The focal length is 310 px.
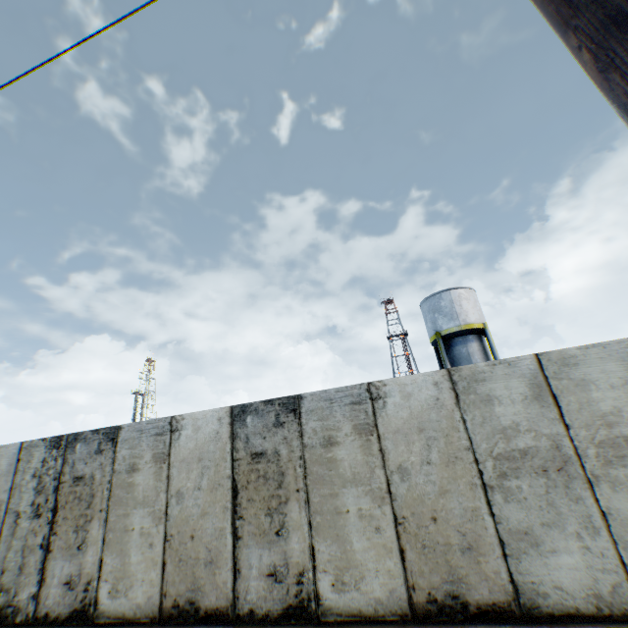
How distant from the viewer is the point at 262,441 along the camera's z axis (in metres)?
5.19

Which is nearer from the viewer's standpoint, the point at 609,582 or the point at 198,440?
the point at 609,582

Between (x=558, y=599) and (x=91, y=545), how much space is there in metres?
6.87

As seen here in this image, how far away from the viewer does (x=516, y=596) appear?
3674 millimetres

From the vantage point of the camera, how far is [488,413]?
4414 millimetres

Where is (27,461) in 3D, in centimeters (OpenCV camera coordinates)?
(-584, 301, 641)

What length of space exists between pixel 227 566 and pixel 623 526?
5.14 m

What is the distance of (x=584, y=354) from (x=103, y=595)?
26.7ft

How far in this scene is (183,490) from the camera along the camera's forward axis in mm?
5270

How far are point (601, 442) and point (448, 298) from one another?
19861mm

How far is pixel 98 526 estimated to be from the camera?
17.9ft

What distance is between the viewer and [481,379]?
460 cm

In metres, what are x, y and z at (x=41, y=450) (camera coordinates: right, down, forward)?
(-5.56, 2.79, 6.41)

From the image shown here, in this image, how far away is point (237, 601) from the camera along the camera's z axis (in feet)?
14.6

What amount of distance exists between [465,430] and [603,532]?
1.72m

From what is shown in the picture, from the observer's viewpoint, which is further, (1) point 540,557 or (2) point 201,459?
(2) point 201,459

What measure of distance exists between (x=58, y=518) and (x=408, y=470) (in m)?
6.34

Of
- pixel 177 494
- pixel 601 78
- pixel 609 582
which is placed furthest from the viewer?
pixel 177 494

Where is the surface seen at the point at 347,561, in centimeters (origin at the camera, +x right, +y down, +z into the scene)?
(46, 336, 426)

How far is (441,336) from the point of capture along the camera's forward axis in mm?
22406

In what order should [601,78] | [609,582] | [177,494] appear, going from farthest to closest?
[177,494]
[609,582]
[601,78]

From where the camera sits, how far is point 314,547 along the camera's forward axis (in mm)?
4430
